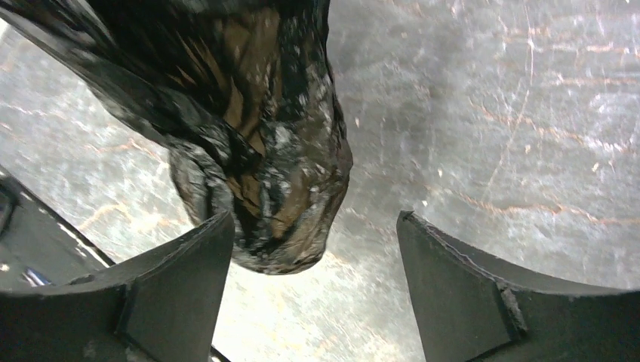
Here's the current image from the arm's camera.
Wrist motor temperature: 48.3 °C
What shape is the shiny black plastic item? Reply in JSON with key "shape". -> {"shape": "irregular"}
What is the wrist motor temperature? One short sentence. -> The wrist motor temperature is 48.3 °C.
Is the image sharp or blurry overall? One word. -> Blurry
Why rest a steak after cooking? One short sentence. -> Resting helps the meat keep its juices when it is cut.
Find the depth of the trash bag at (260,135). Report lengths in centimetres. Number only. -> 13.7
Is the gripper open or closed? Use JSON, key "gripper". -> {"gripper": "open"}
